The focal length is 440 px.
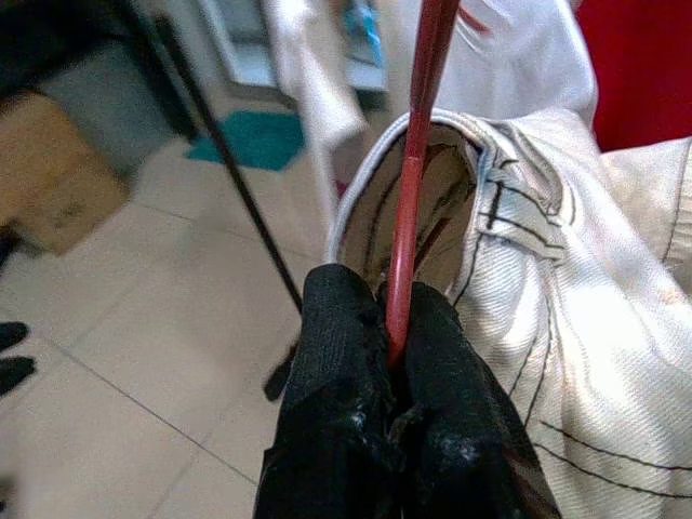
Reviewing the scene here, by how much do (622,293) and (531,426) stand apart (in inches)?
1.92

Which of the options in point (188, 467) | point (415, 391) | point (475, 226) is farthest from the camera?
point (188, 467)

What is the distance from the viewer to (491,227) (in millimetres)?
116

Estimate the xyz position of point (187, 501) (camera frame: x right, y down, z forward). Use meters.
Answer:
(-0.306, 0.476, 0.845)

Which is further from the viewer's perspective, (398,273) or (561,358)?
(561,358)

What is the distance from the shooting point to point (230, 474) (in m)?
0.858

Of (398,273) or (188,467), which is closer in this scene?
(398,273)

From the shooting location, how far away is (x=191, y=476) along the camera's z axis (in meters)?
0.869

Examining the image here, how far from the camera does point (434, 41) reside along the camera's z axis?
6.9 centimetres

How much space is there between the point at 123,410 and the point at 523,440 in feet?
3.603

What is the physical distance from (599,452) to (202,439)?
93.0cm

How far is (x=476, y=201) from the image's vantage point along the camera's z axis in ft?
0.397

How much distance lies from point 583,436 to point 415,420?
78 millimetres

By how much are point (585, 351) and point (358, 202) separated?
0.246ft

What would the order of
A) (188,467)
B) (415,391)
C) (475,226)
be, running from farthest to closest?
(188,467)
(475,226)
(415,391)

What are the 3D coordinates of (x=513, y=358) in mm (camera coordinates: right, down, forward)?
(43, 27, 112)

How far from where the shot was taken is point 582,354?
0.120 m

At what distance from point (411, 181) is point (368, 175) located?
3.7 centimetres

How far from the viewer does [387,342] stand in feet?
0.229

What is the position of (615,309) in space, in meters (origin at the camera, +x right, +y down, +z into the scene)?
(0.077, 0.016, 0.125)

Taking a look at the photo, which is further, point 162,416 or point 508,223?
point 162,416

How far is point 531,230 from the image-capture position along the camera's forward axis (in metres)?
0.121

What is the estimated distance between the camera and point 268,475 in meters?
0.063
